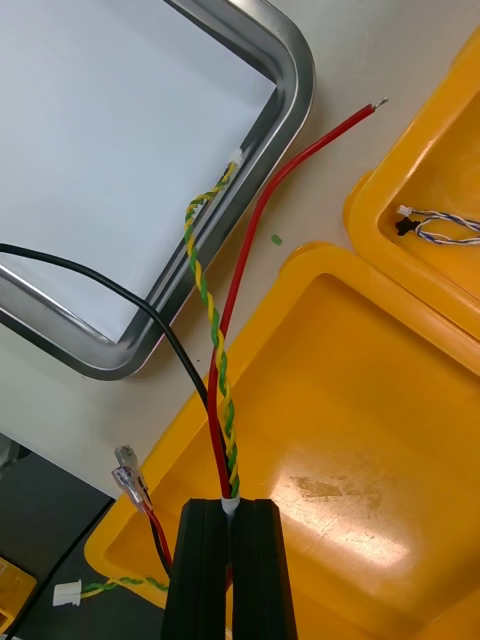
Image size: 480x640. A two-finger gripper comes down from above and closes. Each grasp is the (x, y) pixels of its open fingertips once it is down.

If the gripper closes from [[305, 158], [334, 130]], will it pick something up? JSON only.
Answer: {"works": false, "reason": "too_narrow"}

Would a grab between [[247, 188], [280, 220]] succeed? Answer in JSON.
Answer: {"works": true}

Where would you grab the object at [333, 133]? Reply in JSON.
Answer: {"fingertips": [[273, 158], [293, 188]]}

